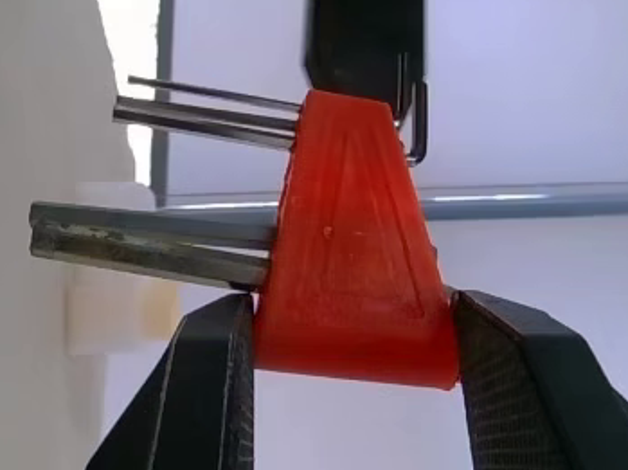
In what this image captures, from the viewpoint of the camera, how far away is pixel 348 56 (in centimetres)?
16.8

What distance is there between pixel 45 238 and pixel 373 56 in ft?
0.312

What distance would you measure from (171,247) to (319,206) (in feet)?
0.076

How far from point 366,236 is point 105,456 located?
0.171ft

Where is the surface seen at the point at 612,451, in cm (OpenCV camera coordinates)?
(2.7, 2.0, 6.7)

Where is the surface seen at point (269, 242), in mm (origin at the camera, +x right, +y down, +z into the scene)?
(-7, 1, 108)

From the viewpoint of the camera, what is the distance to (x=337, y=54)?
0.547 ft

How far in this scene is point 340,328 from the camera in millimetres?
96

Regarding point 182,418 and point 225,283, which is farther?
point 225,283

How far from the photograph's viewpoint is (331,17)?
0.170 m

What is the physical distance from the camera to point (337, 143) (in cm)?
11.7

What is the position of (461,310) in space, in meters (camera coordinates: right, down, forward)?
(0.019, 0.010, 0.096)

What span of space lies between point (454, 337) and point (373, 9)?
0.106 m

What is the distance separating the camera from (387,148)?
0.117 metres

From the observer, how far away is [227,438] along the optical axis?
0.214 ft

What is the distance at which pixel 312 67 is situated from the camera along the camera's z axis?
163 mm

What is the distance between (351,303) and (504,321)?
2.2 cm

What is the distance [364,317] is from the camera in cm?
9.7

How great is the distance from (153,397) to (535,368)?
0.129 feet
